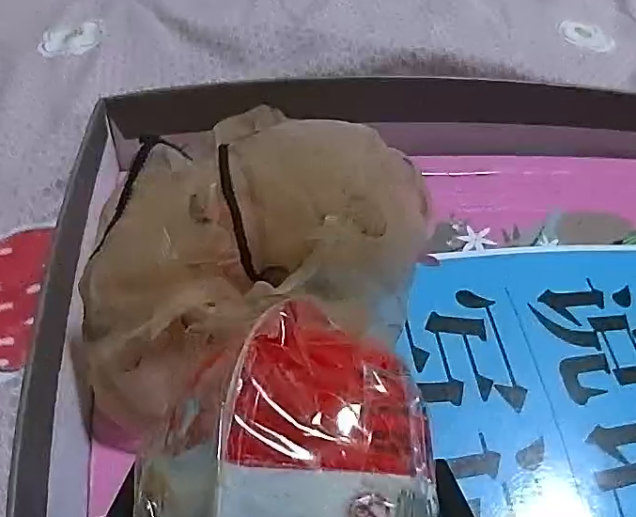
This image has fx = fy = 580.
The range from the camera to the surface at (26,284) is 159 millimetres.
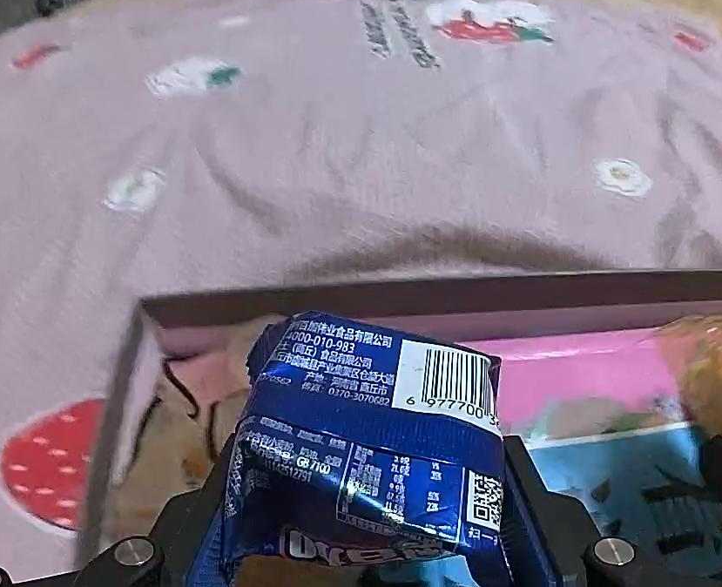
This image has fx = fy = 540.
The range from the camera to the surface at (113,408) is 158 millimetres.
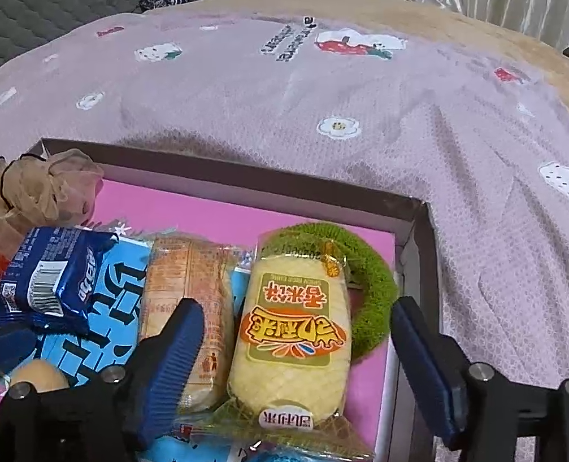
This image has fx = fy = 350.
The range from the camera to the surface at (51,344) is 150 millimetres.
